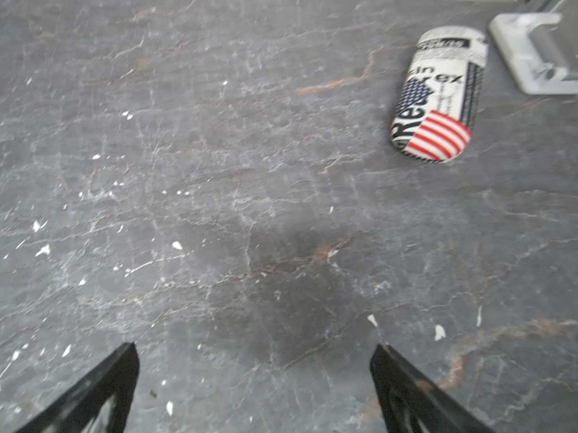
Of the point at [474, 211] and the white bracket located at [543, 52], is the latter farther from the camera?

yes

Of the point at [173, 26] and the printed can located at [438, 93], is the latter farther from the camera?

no

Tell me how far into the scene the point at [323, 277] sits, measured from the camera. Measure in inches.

7.7 inches

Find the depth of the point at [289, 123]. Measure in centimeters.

25.0 centimeters

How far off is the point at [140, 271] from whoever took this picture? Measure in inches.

7.1 inches

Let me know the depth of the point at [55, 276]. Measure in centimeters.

17.1 centimeters

